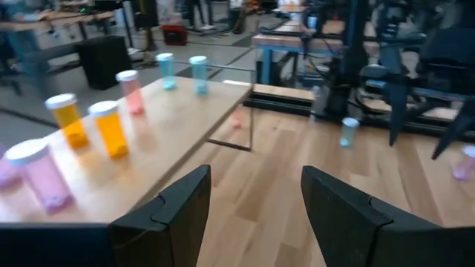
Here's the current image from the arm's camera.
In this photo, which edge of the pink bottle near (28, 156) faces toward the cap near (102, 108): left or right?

Right

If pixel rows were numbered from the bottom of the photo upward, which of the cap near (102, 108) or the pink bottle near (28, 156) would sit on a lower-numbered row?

The pink bottle

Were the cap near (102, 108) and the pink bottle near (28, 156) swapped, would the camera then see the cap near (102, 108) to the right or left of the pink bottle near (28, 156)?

Left

